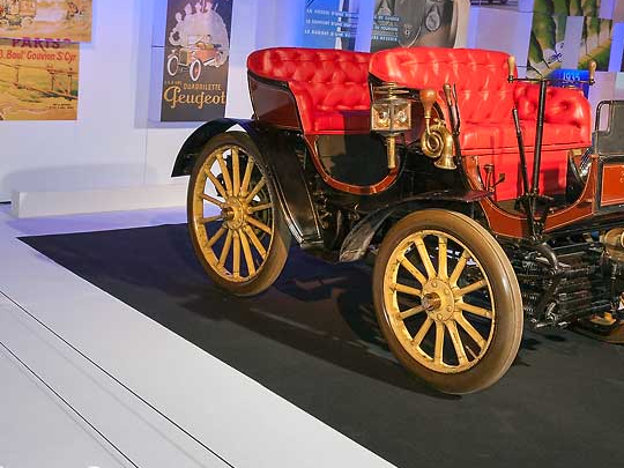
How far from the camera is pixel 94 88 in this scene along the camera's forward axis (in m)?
6.34

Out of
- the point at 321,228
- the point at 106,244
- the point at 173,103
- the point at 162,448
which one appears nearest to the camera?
the point at 162,448

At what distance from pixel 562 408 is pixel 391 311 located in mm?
692

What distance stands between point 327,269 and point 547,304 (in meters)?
1.81

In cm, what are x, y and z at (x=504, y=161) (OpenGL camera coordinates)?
(77, 29, -358)

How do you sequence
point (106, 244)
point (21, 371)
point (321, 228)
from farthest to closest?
point (106, 244) > point (321, 228) > point (21, 371)

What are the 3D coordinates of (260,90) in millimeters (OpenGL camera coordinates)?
(-247, 689, -4211)

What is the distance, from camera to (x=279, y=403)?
10.2ft

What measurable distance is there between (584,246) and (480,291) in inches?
41.2

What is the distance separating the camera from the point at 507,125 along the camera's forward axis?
3.61 m

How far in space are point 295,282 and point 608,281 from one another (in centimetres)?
172

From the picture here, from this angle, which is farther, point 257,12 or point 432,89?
point 257,12

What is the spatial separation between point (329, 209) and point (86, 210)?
261 centimetres

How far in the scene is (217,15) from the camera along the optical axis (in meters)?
6.73

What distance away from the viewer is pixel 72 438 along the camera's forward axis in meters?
2.71

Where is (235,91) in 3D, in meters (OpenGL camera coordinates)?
(-0.62, 1.16, -7.11)

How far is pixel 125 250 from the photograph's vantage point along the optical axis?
508 cm

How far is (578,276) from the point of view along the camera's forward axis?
334cm

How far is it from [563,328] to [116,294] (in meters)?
2.08

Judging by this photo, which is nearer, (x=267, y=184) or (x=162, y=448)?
(x=162, y=448)

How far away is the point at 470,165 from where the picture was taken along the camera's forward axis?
337cm

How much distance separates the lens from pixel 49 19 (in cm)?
584

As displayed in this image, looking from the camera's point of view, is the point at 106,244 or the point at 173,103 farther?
the point at 173,103
